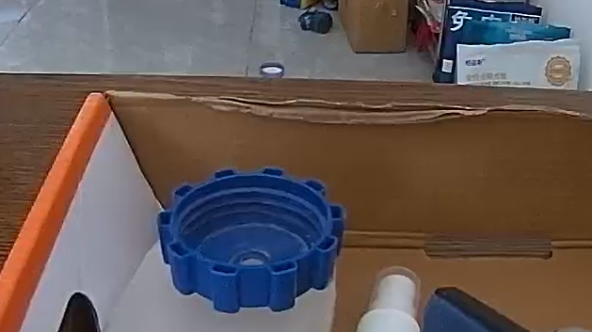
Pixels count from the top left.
the blue cap near (244, 240) est. width = 0.051 m
the blue cap near (244, 240) depth estimate = 0.205 m
